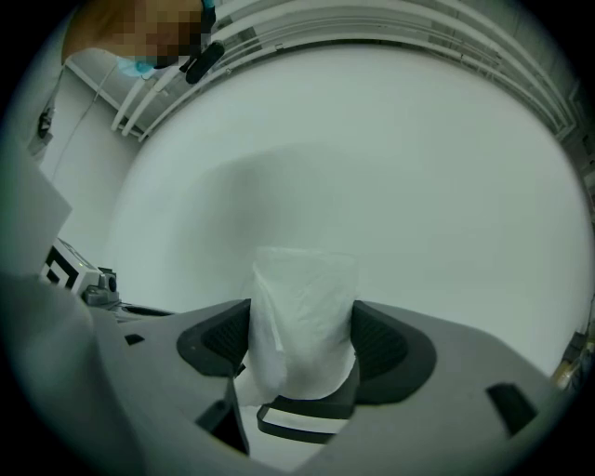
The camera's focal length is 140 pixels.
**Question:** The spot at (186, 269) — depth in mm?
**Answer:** 243 mm

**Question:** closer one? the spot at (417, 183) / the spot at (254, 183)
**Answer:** The spot at (417, 183)

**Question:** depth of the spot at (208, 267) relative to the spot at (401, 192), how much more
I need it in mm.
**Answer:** 48 mm

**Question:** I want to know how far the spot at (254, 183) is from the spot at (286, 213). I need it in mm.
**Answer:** 97 mm

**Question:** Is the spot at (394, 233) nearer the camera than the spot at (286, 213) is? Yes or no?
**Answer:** Yes

